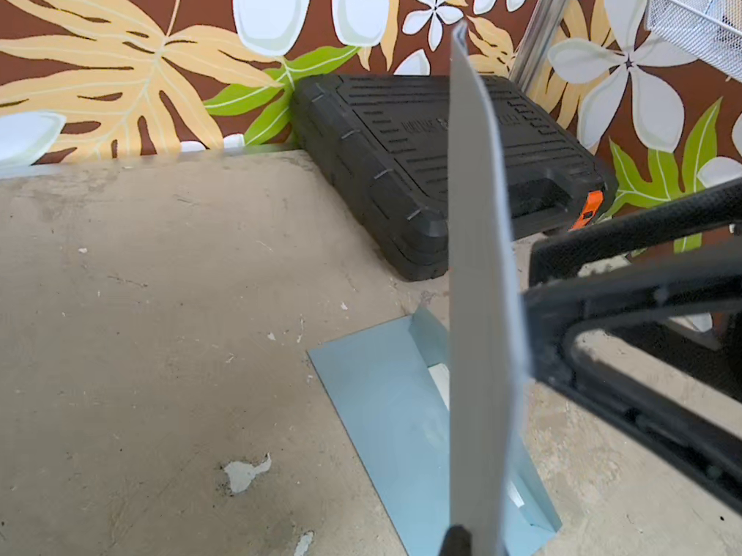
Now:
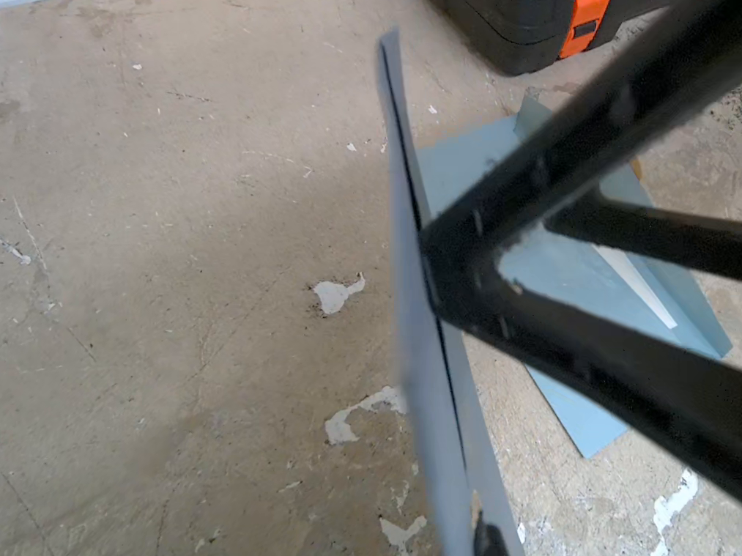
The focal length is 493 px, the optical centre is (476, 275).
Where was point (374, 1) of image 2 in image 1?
[304, 207]
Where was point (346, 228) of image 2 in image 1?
[259, 411]
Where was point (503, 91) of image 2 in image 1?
[403, 294]
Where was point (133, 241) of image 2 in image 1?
[58, 419]
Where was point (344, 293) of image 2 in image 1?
[252, 473]
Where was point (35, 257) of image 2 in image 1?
out of view
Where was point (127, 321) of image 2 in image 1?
[43, 499]
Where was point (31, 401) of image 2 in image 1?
out of view
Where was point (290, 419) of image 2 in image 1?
out of view
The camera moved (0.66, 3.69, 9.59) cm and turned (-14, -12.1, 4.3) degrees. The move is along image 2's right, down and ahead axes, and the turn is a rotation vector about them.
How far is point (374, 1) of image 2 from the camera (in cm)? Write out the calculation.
In image 1: (304, 207)
Lens distortion: small, but non-square pixels can throw off triangulation
Depth by eye ≈ 43.7 cm
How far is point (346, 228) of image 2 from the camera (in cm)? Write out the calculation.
In image 1: (259, 411)
Lens distortion: small, but non-square pixels can throw off triangulation
Depth by eye ≈ 31.2 cm
